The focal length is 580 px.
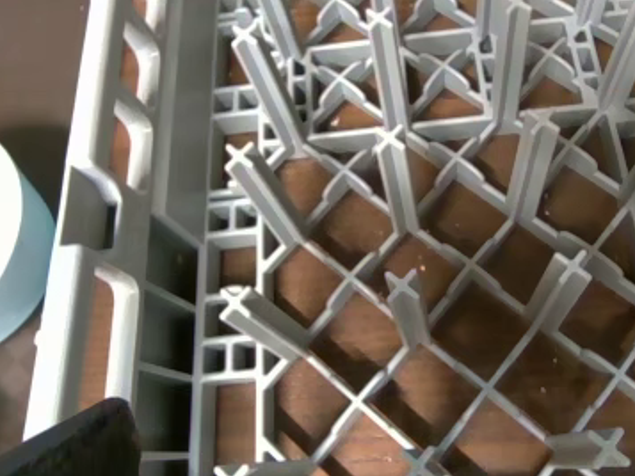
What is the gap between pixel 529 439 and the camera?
0.773 ft

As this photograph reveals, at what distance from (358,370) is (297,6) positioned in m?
0.21

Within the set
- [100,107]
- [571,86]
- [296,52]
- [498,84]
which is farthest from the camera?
[296,52]

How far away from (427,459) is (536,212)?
11.4 centimetres

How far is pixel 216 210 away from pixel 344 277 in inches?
2.82

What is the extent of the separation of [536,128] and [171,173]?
0.16 m

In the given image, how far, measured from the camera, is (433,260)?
26.7cm

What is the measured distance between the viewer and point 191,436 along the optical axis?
25.8 cm

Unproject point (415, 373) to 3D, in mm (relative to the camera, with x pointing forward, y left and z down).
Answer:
(255, -44, 61)

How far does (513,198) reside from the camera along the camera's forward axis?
0.803 ft

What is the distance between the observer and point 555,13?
0.29m

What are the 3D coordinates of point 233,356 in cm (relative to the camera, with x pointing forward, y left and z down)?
(26.4, 3.5, 5.2)

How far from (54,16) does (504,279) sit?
1.036ft

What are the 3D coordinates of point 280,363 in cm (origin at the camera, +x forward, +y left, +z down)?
(26.0, 1.5, 5.5)

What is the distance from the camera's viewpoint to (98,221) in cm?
22.3

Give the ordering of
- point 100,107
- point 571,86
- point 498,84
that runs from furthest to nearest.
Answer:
point 571,86
point 498,84
point 100,107

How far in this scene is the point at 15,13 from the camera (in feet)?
1.28

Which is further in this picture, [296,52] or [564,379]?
[296,52]

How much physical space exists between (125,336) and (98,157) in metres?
0.07

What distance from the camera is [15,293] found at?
277 millimetres

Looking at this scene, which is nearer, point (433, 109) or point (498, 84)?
point (498, 84)

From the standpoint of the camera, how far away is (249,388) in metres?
0.27

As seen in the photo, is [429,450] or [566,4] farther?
[566,4]
